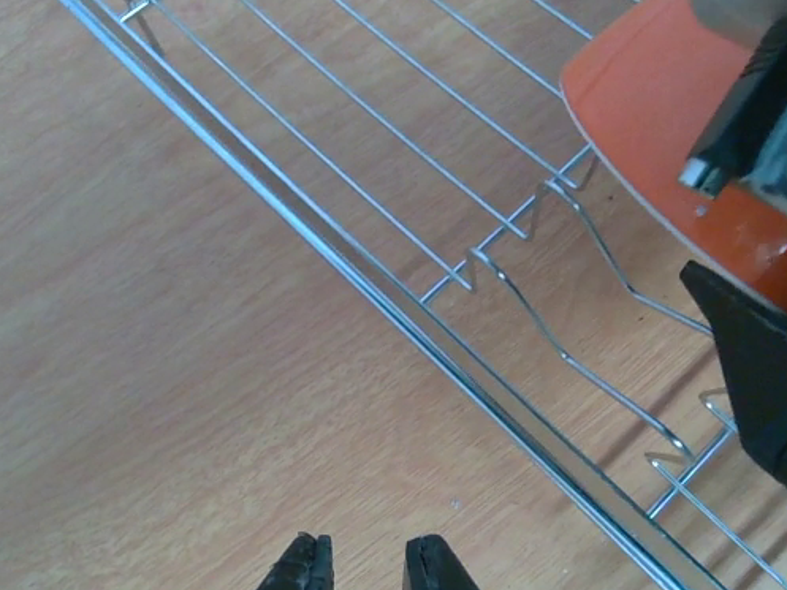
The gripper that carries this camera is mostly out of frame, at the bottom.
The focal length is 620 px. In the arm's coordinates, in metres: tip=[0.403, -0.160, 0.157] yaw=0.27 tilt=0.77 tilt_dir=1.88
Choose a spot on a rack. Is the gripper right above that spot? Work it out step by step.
Rack: at (217, 45)
Where the gripper would land: (381, 563)
Gap right in the image ~ -0.082 m
Gap up in the image ~ 0.240 m
Image right, in the arm's axes = (cos(yaw), sin(yaw)) = (cos(0.27), sin(0.27)) = (0.964, 0.267)
Image up, in the arm's axes = (-sin(yaw), cos(yaw)) = (-0.267, 0.964)
Move = gap right * image right + gap up * image up = -0.082 * (0.964, 0.267) + 0.240 * (-0.267, 0.964) = (-0.143, 0.209) m
Goal = tip + move = (0.403, -0.160) + (-0.143, 0.209) = (0.260, 0.049) m
Distance to move = sqrt((-0.143)**2 + 0.209**2) = 0.253 m
Lined up (within 0.02 m)? 0.253 >= 0.02, so no
